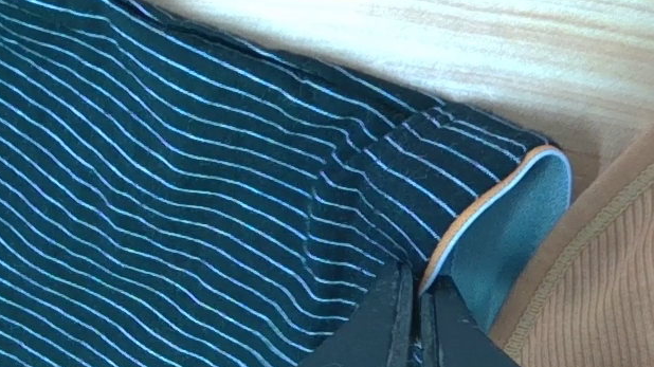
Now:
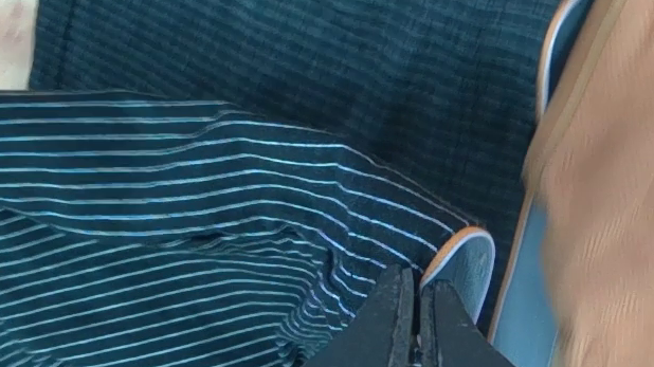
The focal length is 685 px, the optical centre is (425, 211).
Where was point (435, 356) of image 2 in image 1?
on the gripper
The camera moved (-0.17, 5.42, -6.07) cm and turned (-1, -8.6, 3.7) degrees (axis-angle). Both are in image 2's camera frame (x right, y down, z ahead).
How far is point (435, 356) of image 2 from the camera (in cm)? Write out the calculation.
Match in image 1: it moves with the camera, so can't triangulate
Depth by eye ≈ 9.5 cm
